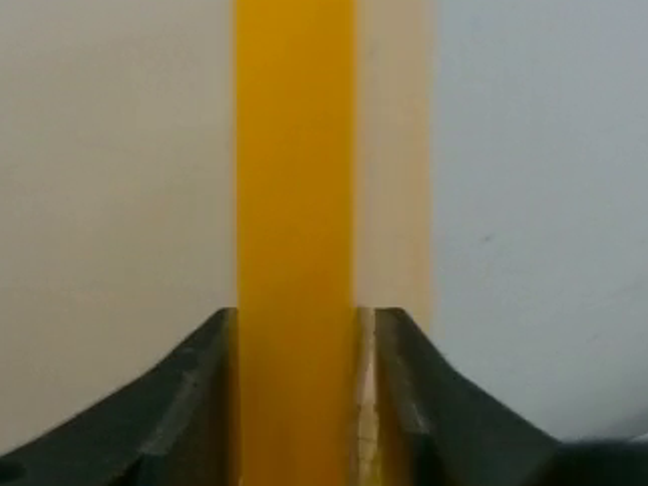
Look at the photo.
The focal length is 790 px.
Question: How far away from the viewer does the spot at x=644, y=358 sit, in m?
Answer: Maybe 0.656 metres.

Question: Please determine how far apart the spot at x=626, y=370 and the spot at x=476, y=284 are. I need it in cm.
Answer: Looks like 21.5 centimetres.

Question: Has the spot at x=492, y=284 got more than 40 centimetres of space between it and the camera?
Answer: Yes

